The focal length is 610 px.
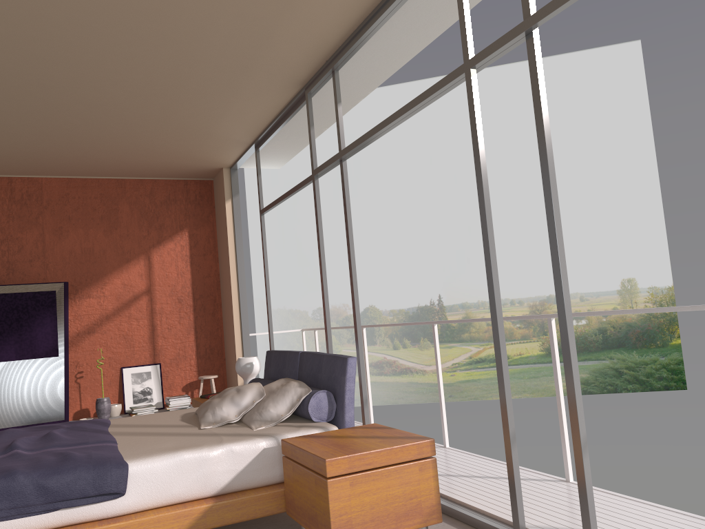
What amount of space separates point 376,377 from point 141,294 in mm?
17408

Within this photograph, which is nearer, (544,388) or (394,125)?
(394,125)

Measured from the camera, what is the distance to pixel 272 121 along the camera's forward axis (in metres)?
5.99

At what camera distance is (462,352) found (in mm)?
23296

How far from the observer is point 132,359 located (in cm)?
742

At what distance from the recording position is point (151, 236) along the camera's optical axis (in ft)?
25.2

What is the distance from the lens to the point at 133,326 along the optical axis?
294 inches

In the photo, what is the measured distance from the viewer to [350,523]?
8.78ft

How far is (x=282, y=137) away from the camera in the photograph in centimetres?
657

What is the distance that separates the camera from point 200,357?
7754mm

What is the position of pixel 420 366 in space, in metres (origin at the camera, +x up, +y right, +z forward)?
(-3.94, 2.63, 23.67)

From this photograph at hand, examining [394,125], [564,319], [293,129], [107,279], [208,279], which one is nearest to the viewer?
[564,319]

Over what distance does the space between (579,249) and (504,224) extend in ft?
9.34

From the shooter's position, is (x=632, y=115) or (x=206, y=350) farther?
(x=632, y=115)

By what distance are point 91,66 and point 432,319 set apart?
2017 centimetres

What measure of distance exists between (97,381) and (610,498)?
5907 mm

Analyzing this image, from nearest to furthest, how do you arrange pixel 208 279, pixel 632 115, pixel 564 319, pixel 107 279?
pixel 564 319
pixel 107 279
pixel 208 279
pixel 632 115

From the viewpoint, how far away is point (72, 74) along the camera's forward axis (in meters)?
4.56

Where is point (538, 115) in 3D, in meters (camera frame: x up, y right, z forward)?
(0.67, 0.83, 2.73)

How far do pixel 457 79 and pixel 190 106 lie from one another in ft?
9.81

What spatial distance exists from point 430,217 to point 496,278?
21.1m

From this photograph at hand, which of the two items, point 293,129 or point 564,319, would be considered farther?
point 293,129

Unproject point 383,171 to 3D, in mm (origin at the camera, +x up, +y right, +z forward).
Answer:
(3721, 1231, 24533)
